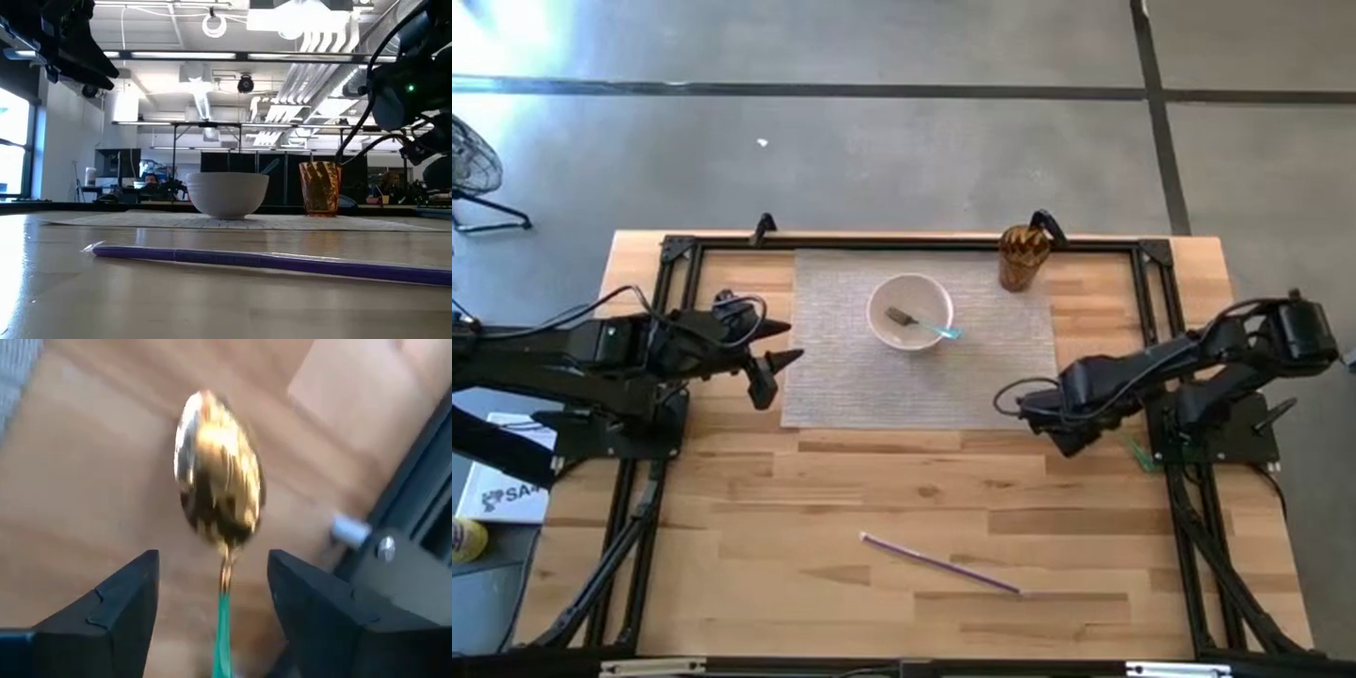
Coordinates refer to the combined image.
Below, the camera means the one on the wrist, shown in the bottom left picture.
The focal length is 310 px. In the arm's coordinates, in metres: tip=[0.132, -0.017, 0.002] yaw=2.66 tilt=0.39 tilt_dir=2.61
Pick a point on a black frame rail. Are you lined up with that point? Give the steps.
Black frame rail: pixel (419, 518)
Spot straight below the gripper: (195, 539)
Offset right in the picture ≈ 0.134 m
Offset up in the picture ≈ -0.009 m, ignoring height (the point only appears above the landing spot because of the viewpoint)
Picture right, in the arm's axes = (cos(yaw), sin(yaw)) = (cos(2.66), sin(2.66)) = (-0.886, 0.463)
Picture up, in the arm's axes = (-sin(yaw), cos(yaw)) = (-0.463, -0.886)
Move = offset right × picture right + offset up × picture up = 0.134 × (-0.886, 0.463) + (-0.009) × (-0.463, -0.886) = (-0.115, 0.070) m
Target = tip + move = (0.132, -0.017) + (-0.115, 0.070) = (0.017, 0.053) m
Length of the move = √((-0.115)² + 0.070²) = 0.135 m
Lined up (within 0.02 m)? 0.135 ≥ 0.02, so no
